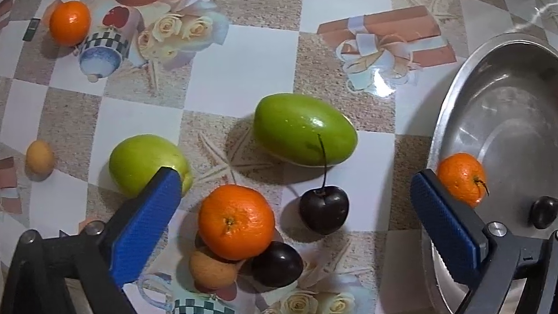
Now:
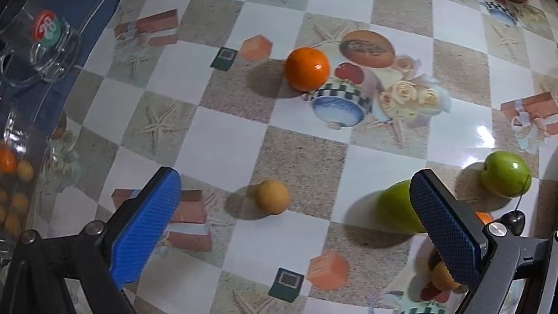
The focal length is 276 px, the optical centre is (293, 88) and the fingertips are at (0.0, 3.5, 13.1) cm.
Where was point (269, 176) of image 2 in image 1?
[44, 137]
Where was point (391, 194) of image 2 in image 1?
[115, 152]
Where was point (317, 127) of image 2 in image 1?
[80, 81]
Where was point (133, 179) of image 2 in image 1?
out of view
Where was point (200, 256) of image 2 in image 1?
[18, 218]
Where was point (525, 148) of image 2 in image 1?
[365, 87]
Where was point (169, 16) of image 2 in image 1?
[8, 0]
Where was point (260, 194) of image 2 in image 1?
[27, 154]
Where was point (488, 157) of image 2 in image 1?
[259, 103]
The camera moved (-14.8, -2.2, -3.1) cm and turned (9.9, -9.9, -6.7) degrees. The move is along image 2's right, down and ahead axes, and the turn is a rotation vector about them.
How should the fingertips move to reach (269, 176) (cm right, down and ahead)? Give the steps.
In image 1: (44, 137)
Lens distortion: too large to triangulate
Depth: about 20.1 cm
Right of the camera: about -1.8 cm
Down from the camera: about 6.7 cm
Offset = (right, down, depth) - fingertips = (-1.8, 6.7, 20.1) - (0.0, 3.5, 13.1) = (-1.8, 3.2, 7.0) cm
Is that point where the fingertips would close? no
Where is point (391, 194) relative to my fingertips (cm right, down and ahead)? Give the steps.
In image 1: (115, 152)
Lens distortion: too large to triangulate
Depth: about 16.5 cm
Right of the camera: about 6.5 cm
Down from the camera: about 7.0 cm
Offset = (right, down, depth) - fingertips = (6.5, 7.0, 16.5) - (0.0, 3.5, 13.1) = (6.5, 3.5, 3.4) cm
Is that point where the fingertips would close? no
